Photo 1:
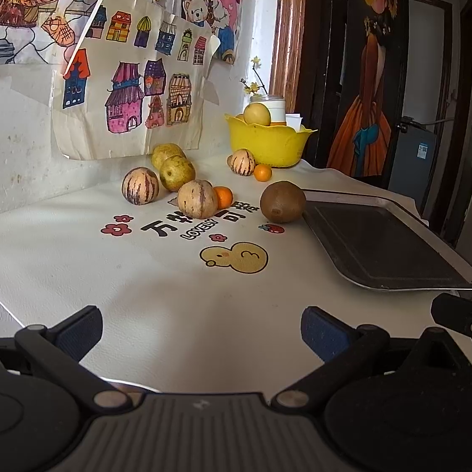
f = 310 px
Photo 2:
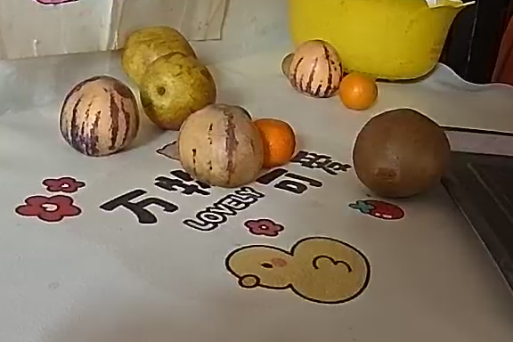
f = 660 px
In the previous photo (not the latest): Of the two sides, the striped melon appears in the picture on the left.
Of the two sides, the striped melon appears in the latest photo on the left.
